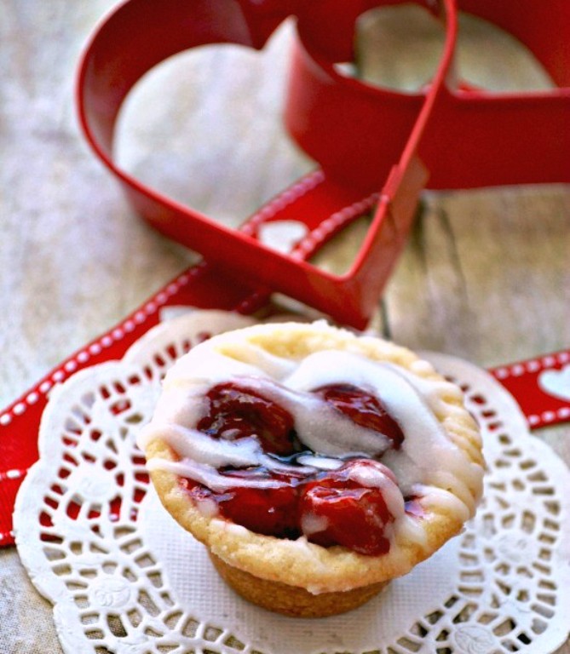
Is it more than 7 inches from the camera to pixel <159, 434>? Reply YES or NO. YES.
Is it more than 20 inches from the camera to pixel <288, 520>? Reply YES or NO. NO.
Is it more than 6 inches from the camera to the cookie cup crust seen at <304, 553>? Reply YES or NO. YES.
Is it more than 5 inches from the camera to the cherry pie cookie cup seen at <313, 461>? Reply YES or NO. YES.
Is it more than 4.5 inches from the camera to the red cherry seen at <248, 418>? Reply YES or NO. YES.
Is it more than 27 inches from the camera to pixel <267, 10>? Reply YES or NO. NO.
